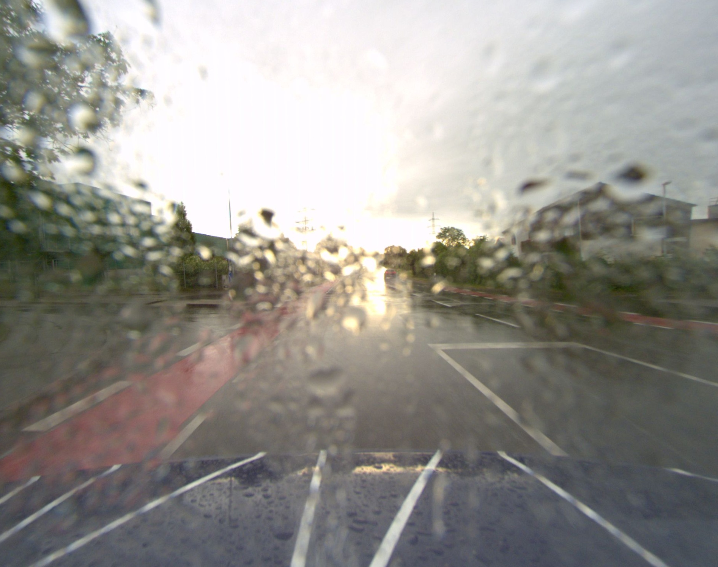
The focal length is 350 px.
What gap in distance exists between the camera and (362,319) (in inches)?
473

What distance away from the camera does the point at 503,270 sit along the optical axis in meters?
27.0

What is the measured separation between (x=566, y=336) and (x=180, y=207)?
3046 cm

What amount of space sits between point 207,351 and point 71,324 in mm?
6088

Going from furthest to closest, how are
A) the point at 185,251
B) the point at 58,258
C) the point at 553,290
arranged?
1. the point at 58,258
2. the point at 185,251
3. the point at 553,290

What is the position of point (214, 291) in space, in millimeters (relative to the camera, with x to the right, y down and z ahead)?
(-11572, 655, 26232)

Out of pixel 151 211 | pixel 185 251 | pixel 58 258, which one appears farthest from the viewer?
pixel 151 211

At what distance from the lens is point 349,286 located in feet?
116

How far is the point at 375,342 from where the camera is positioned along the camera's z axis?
26.6 ft

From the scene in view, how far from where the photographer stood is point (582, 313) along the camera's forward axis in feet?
75.0

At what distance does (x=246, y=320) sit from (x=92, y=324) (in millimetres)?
4874

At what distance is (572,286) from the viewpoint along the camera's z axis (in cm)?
2317

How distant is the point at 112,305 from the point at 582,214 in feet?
114

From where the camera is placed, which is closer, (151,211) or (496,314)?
(496,314)

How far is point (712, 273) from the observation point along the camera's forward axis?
2023 cm

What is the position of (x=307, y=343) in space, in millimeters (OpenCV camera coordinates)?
(-1284, 1416, 8176)

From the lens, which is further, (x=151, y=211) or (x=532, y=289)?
(x=151, y=211)

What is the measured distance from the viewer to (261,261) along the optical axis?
117 ft

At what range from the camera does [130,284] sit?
25235 millimetres

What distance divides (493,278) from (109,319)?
26.0m

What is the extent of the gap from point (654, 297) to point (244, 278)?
28.3 m

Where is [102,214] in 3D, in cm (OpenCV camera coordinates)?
(-1978, -528, 2450)

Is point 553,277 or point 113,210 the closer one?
point 553,277
